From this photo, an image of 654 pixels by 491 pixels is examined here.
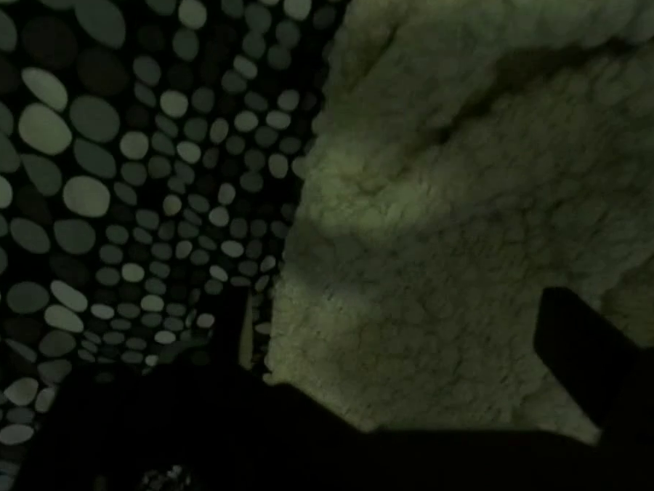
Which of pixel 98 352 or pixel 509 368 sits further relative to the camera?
pixel 98 352

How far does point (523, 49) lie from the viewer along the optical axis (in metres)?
0.20

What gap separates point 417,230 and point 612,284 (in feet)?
0.28

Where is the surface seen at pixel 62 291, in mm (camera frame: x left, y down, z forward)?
(149, 26, 292)

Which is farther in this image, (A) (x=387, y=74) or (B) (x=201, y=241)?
(B) (x=201, y=241)

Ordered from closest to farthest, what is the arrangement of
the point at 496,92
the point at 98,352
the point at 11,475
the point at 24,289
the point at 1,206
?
the point at 496,92 < the point at 1,206 < the point at 24,289 < the point at 98,352 < the point at 11,475

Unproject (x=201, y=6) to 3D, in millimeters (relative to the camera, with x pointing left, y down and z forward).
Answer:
(52, -99, 217)

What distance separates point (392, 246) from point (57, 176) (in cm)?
16.4

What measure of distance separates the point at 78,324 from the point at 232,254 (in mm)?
103

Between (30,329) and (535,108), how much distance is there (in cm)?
29.4

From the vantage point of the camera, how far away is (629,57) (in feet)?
0.64

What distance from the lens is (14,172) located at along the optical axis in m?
0.25

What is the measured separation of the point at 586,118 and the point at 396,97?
71mm

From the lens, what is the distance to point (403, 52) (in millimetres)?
211

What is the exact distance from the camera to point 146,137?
0.801 ft

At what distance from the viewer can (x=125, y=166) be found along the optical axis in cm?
25.1

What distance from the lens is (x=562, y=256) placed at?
235mm

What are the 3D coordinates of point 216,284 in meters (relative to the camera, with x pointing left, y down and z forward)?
(0.067, 0.024, 0.318)

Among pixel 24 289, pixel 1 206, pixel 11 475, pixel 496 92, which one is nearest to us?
pixel 496 92

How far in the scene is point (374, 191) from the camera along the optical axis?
0.788 feet

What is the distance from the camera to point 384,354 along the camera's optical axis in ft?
0.90

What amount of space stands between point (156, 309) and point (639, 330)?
0.25m
